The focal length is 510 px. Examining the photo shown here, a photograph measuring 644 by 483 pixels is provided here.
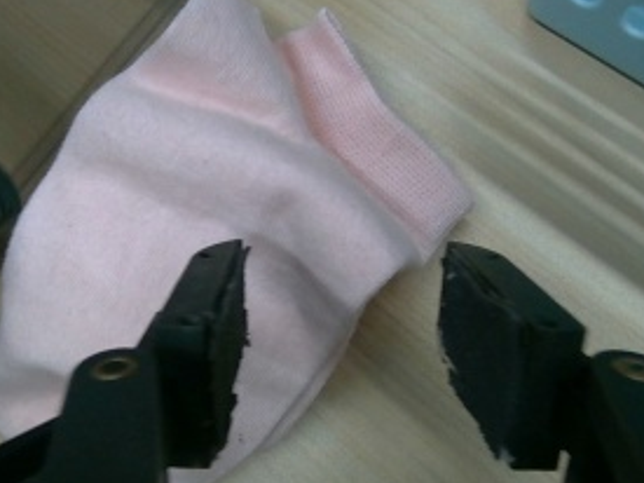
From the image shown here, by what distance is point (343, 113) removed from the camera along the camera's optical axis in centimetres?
12.6

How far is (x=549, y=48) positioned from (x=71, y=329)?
0.144 m

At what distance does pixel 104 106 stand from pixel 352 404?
9.5 cm

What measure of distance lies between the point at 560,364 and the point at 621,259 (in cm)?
8.2

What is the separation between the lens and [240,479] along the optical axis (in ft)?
0.450

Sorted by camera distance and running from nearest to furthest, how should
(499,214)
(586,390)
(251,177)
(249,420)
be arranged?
(586,390) → (251,177) → (249,420) → (499,214)

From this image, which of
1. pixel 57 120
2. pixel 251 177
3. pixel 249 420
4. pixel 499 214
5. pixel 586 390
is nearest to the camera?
pixel 586 390

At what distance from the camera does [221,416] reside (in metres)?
0.070

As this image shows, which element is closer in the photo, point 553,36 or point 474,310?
point 474,310

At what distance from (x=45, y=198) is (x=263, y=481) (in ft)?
0.301

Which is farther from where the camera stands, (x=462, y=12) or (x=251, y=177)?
(x=462, y=12)

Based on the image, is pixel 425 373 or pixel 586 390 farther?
pixel 425 373

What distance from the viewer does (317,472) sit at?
0.135m

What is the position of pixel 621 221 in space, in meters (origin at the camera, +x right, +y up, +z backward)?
(0.079, 0.005, -0.137)

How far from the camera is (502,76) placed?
14.8 cm

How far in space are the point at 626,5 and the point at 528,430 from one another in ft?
0.344

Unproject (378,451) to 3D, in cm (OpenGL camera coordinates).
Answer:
(1.5, -5.5, -13.4)

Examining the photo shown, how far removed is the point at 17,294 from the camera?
0.332 ft

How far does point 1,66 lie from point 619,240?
203 millimetres

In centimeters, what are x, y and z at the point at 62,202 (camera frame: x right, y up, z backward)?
(-5.2, 0.8, -9.9)

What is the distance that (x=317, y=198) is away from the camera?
3.85 inches

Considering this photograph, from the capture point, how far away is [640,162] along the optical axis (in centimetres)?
13.9

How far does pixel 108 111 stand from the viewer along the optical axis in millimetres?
97
